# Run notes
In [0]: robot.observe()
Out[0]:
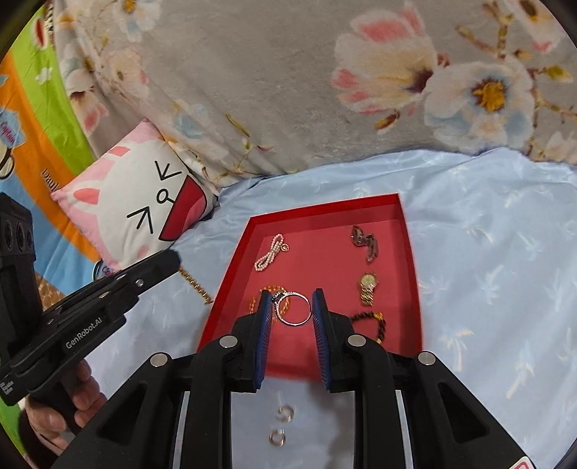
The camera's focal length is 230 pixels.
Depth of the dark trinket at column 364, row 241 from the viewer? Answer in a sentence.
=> The scene depth at the dark trinket at column 364, row 241 is 31.1 cm.
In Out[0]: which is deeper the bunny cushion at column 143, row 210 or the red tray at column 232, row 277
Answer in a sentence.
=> Measured from the camera, the farther of the bunny cushion at column 143, row 210 and the red tray at column 232, row 277 is the bunny cushion.
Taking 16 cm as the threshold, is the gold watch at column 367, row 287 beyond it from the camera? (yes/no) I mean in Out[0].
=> Yes.
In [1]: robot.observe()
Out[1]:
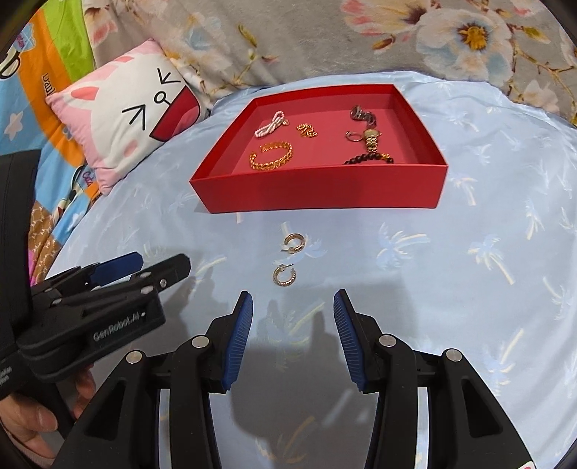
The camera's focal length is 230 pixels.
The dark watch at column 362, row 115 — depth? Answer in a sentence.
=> The distance from the camera to the dark watch at column 362, row 115 is 30.6 cm.
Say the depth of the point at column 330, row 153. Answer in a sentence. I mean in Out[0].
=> From the look of it, the point at column 330, row 153 is 44.5 cm from the camera.
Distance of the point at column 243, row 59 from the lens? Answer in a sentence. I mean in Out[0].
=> The point at column 243, row 59 is at a depth of 30.4 cm.
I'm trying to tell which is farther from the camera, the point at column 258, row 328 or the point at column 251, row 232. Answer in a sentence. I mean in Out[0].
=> Of the point at column 258, row 328 and the point at column 251, row 232, the one with the larger depth is the point at column 251, row 232.
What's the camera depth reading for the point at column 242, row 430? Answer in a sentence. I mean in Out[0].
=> From the look of it, the point at column 242, row 430 is 18.7 cm from the camera.
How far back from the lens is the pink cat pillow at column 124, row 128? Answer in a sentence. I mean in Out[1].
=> Seen from the camera, the pink cat pillow at column 124, row 128 lies at a depth of 38.8 cm.
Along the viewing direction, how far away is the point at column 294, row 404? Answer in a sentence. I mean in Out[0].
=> Looking through the camera, the point at column 294, row 404 is about 19.8 cm away.
